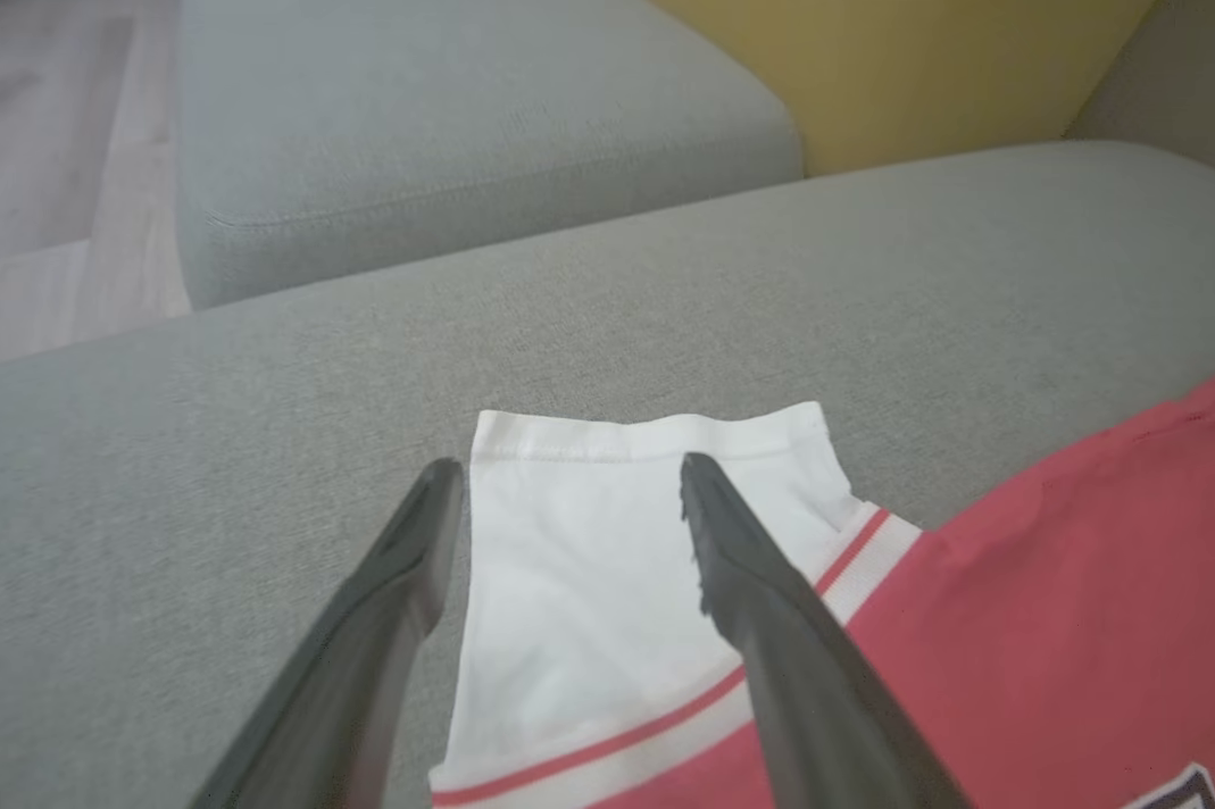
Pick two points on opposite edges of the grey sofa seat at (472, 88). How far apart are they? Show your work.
Actual size ≈ 51.4 cm
Edges: (179, 152), (702, 39)
Size in the image = √((702 - 179)² + (152 - 39)²) = 535 px
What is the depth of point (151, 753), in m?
0.150
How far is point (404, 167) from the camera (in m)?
0.411
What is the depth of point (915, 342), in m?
0.255
